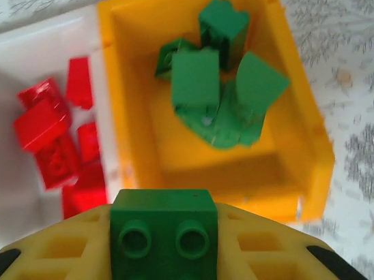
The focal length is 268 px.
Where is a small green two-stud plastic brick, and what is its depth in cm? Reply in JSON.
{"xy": [163, 229], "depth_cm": 7.6}
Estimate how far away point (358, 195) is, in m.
0.204
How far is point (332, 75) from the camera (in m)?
0.225
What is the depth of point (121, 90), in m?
0.175
